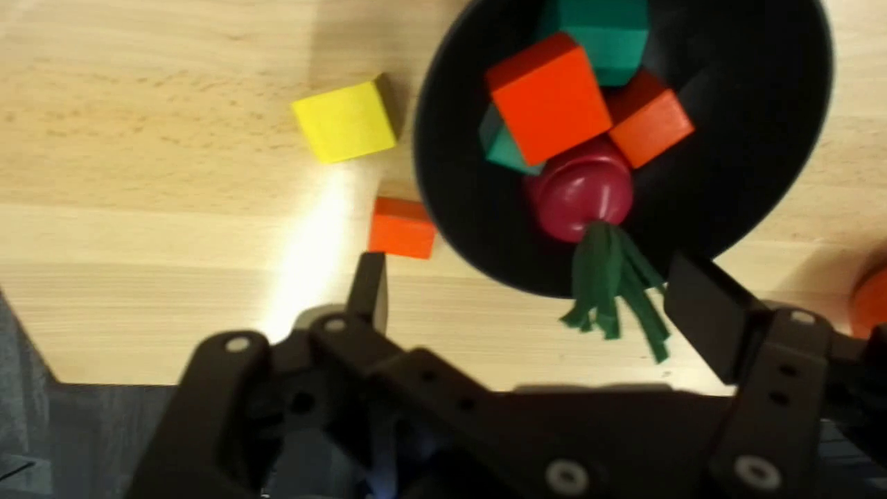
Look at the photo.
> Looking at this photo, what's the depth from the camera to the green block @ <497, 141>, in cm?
~23.3 cm
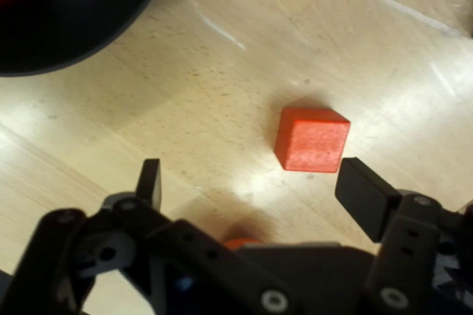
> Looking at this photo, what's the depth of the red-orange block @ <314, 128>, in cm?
~20.2 cm
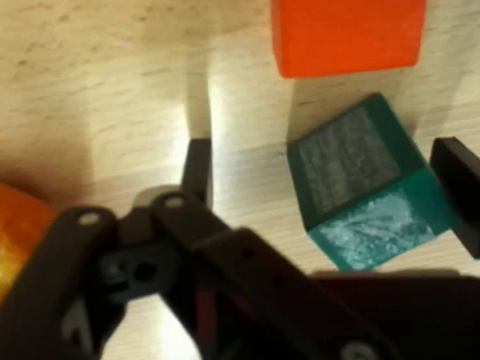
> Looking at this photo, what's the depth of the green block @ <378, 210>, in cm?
~12.5 cm
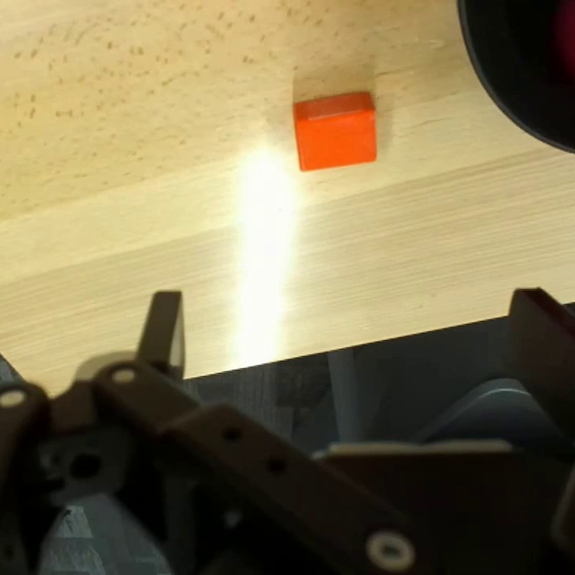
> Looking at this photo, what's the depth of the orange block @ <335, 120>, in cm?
~26.9 cm
